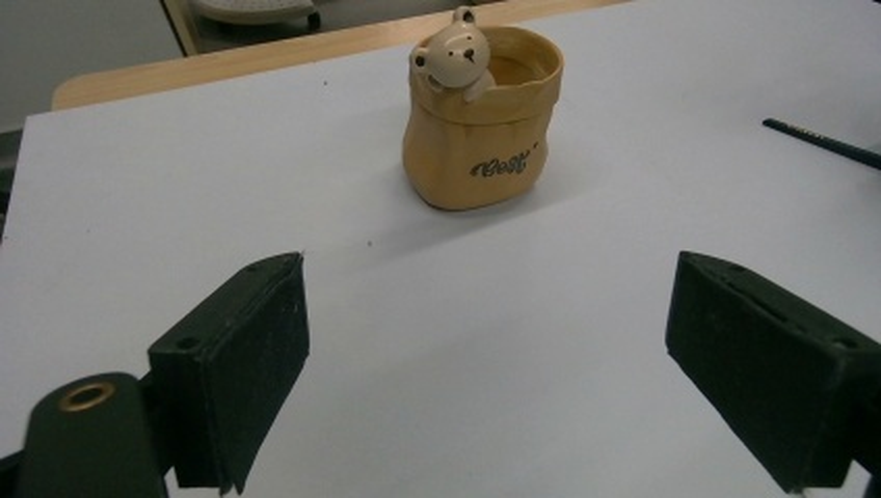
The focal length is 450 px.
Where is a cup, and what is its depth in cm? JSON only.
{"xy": [483, 119], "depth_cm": 21.7}
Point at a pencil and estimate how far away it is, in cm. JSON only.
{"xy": [821, 144], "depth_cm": 31.2}
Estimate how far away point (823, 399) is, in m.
0.064
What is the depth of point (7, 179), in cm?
116.7
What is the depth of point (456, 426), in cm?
18.3
